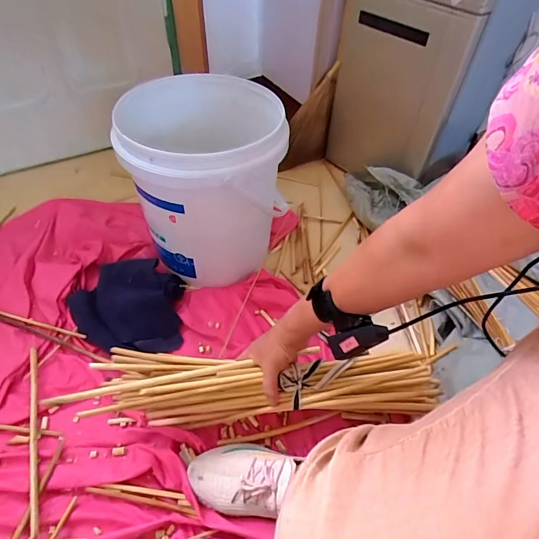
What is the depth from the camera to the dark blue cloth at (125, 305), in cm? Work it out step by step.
Edge pixels: (66, 297), (182, 297)
Physical size across the view ≈ 21.7 cm
Apparent size = 182 - 66 = 116 px
Focal length ≈ 380 px
Depth = focal length · physical size / apparent size = 380 · 21.7 / 116 = 71.1 cm
